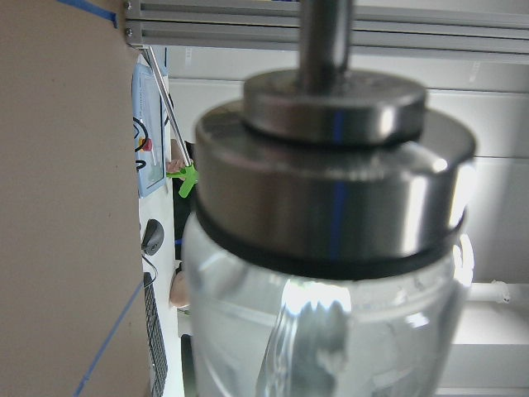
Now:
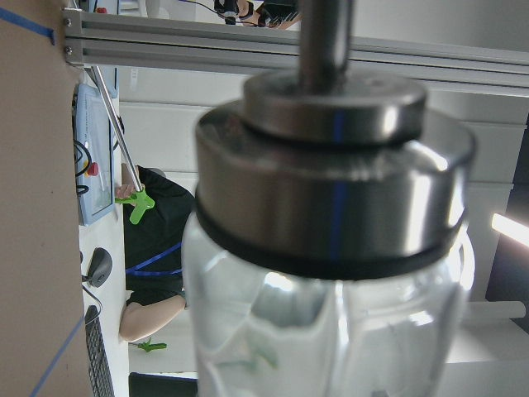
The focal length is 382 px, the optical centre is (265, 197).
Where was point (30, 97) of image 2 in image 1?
[97, 78]
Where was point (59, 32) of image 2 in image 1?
[121, 15]
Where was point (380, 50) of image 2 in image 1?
[433, 22]
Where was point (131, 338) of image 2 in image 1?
[179, 304]
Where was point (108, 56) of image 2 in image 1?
[164, 37]
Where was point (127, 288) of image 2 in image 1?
[176, 257]
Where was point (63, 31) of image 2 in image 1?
[124, 14]
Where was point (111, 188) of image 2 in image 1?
[163, 163]
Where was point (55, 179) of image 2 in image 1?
[119, 154]
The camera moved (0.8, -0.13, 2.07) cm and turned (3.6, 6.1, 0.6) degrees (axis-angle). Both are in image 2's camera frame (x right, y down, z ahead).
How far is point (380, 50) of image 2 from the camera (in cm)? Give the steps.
Same point in image 1: (433, 22)
Lens distortion: small
With the camera's turn undone = (433, 22) rotated by (-3.6, -6.1, -0.6) degrees = (381, 55)
Shift in y = 55 - 50 = 5 px, too small to triangulate
Depth ≈ 53.6 cm
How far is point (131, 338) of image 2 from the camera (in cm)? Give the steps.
Same point in image 1: (179, 304)
Lens distortion: small
With the camera's turn undone = (179, 304) rotated by (-3.6, -6.1, -0.6) degrees = (134, 335)
Shift in x = 134 - 131 = 3 px, too small to triangulate
Depth ≈ 125.7 cm
